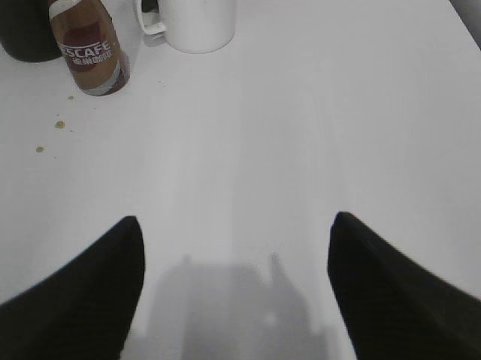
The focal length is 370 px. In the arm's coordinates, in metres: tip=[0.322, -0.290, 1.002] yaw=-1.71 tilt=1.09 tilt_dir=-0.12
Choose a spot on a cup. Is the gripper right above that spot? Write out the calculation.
Cup: at (196, 26)
Going straight down, the gripper lands at: (246, 351)
Offset right in the image ≈ -0.043 m
Offset up in the image ≈ 0.308 m
Image right, in the arm's axes = (cos(yaw), sin(yaw)) = (cos(-1.71), sin(-1.71)) = (-0.139, -0.990)
Image up, in the arm's axes = (-sin(yaw), cos(yaw)) = (0.990, -0.139)
Move = offset right × image right + offset up × image up = -0.043 × (-0.139, -0.990) + 0.308 × (0.990, -0.139) = (0.311, 0.000) m
Goal = tip + move = (0.322, -0.290) + (0.311, 0.000) = (0.633, -0.290) m
Length of the move = √(0.311² + 0.000²) = 0.311 m
Lined up (within 0.02 m)? 0.311 ≥ 0.02, so no
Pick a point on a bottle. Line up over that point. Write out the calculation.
Bottle: at (80, 22)
Going straight down, the gripper lands at: (246, 351)
Offset right in the image ≈ -0.134 m
Offset up in the image ≈ 0.244 m
Image right, in the arm's axes = (cos(yaw), sin(yaw)) = (cos(-1.71), sin(-1.71)) = (-0.139, -0.990)
Image up, in the arm's axes = (-sin(yaw), cos(yaw)) = (0.990, -0.139)
Move = offset right × image right + offset up × image up = -0.134 × (-0.139, -0.990) + 0.244 × (0.990, -0.139) = (0.260, 0.099) m
Goal = tip + move = (0.322, -0.290) + (0.260, 0.099) = (0.582, -0.191) m
Length of the move = √(0.260² + 0.099²) = 0.278 m
Lined up before the move (within 0.02 m)? 0.278 ≥ 0.02, so no
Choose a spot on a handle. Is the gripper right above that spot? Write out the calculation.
Handle: at (158, 28)
Going straight down, the gripper lands at: (246, 351)
Offset right in the image ≈ -0.087 m
Offset up in the image ≈ 0.319 m
Image right, in the arm's axes = (cos(yaw), sin(yaw)) = (cos(-1.71), sin(-1.71)) = (-0.139, -0.990)
Image up, in the arm's axes = (-sin(yaw), cos(yaw)) = (0.990, -0.139)
Move = offset right × image right + offset up × image up = -0.087 × (-0.139, -0.990) + 0.319 × (0.990, -0.139) = (0.328, 0.042) m
Goal = tip + move = (0.322, -0.290) + (0.328, 0.042) = (0.650, -0.248) m
Length of the move = √(0.328² + 0.042²) = 0.331 m
Lined up (within 0.02 m)? 0.331 ≥ 0.02, so no
